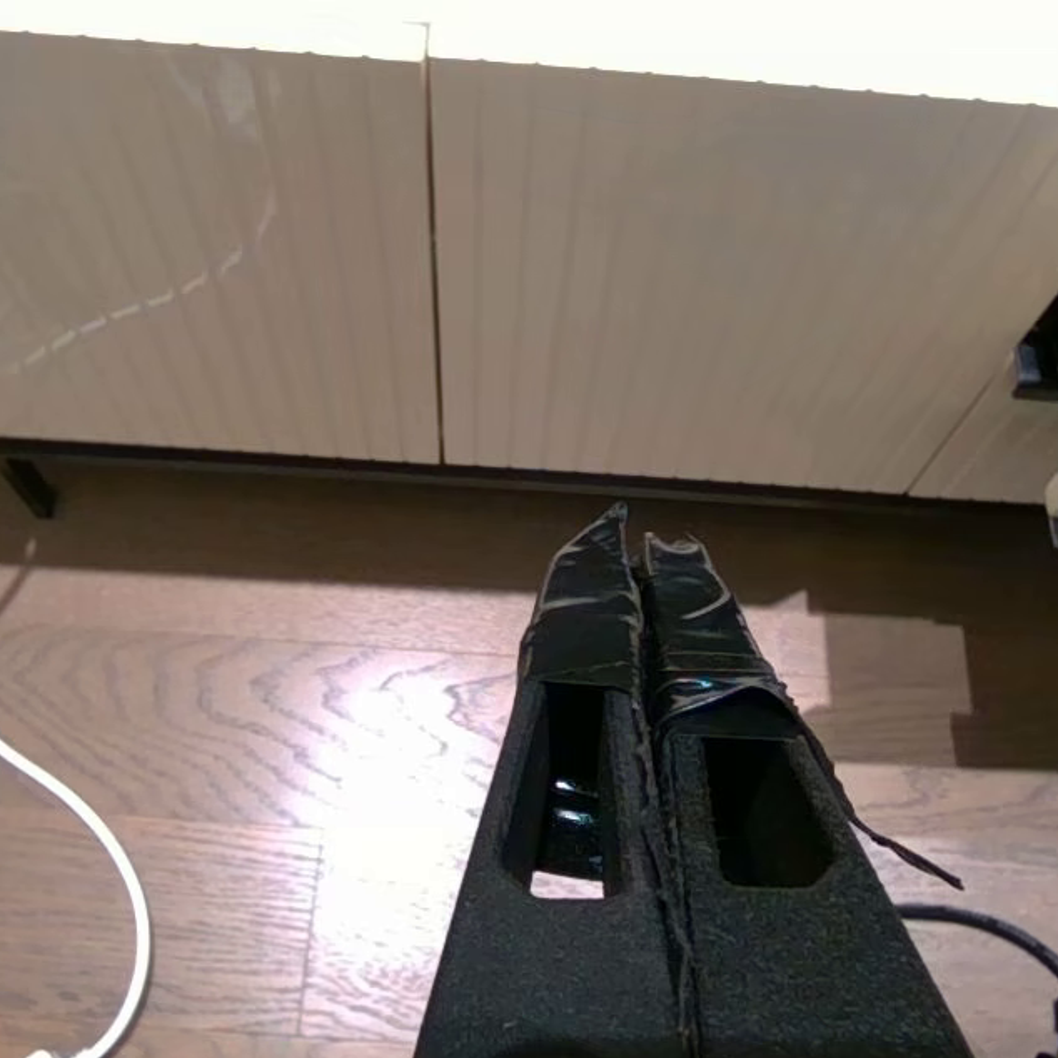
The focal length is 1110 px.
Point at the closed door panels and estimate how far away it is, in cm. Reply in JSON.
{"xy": [654, 266], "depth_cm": 52.2}
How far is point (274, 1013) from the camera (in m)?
0.70
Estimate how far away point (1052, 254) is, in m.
0.50
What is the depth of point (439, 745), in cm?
76.9
